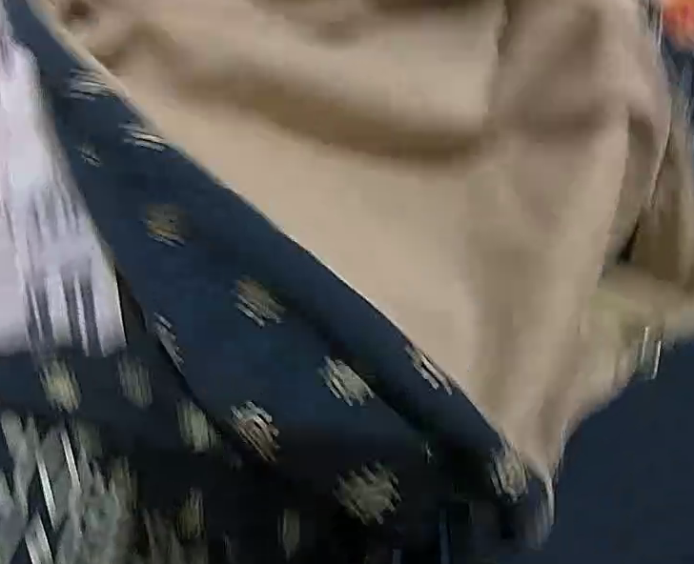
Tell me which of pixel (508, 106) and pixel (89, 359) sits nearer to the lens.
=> pixel (89, 359)
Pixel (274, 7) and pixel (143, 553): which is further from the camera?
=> pixel (274, 7)
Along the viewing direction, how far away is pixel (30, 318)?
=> about 17.6 cm
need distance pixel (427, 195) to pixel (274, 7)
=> about 9.1 cm
